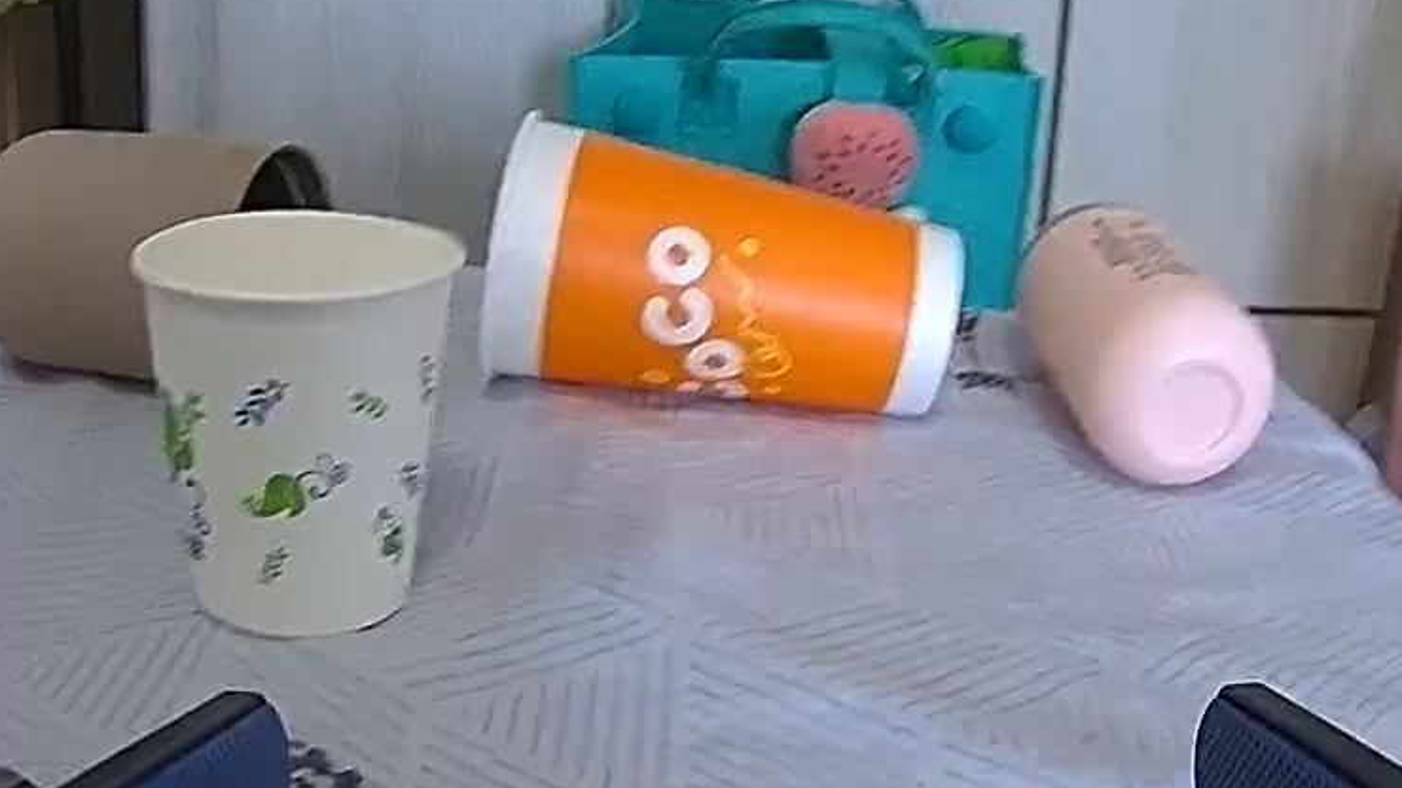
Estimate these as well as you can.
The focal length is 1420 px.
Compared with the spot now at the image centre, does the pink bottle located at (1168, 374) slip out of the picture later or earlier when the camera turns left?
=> Earlier
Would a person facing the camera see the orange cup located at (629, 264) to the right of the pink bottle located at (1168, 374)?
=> Yes
